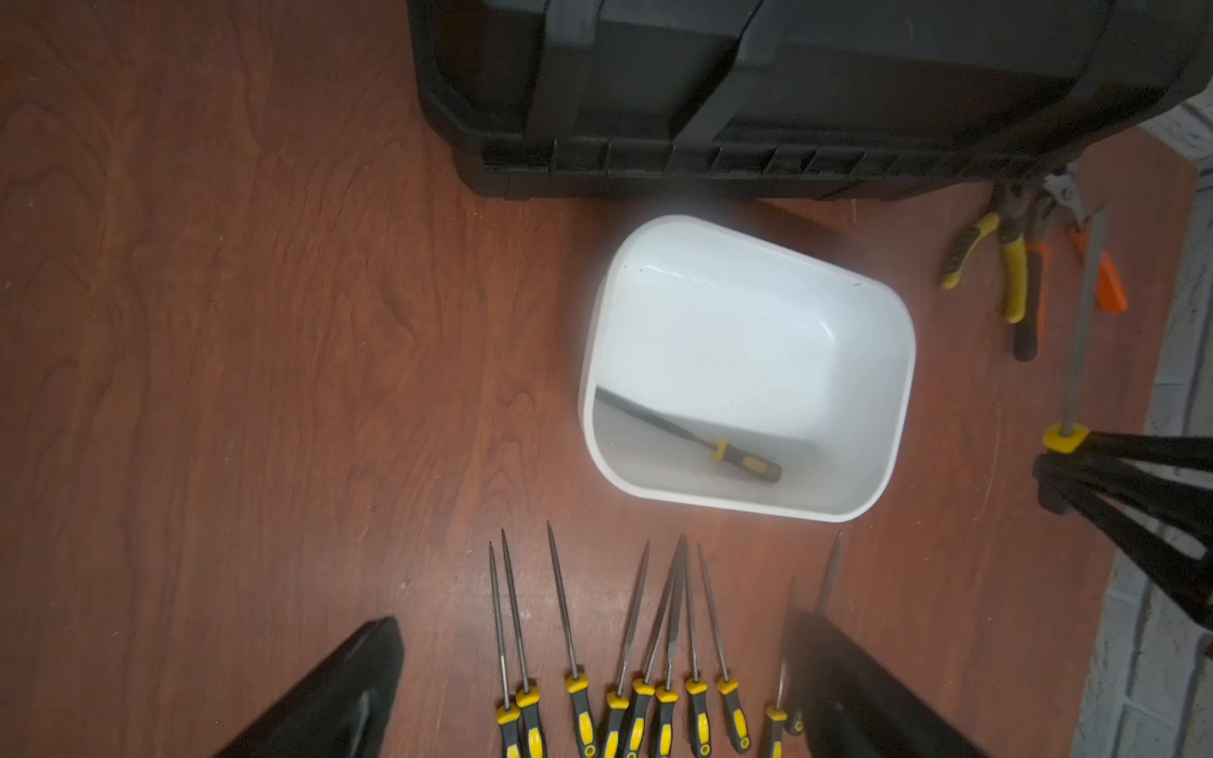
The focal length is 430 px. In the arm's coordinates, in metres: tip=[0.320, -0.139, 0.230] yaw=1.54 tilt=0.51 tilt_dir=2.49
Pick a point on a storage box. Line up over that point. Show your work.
Storage box: at (721, 326)
Spot straight below the gripper: (502, 446)
Error right in the picture ~ 0.173 m
Error up in the picture ~ 0.081 m
Picture right, in the arm's axes = (cos(yaw), sin(yaw)) = (cos(1.54), sin(1.54)) = (0.031, 1.000)
Picture up, in the arm's axes = (-sin(yaw), cos(yaw)) = (-1.000, 0.031)
Move = error right * picture right + error up * picture up = 0.173 * (0.031, 1.000) + 0.081 * (-1.000, 0.031) = (-0.076, 0.176) m
Target = tip + move = (0.320, -0.139) + (-0.076, 0.176) = (0.244, 0.037) m
Distance to move = sqrt((-0.076)**2 + 0.176**2) = 0.192 m
Lined up before the move (within 0.02 m)? 0.192 >= 0.02, so no
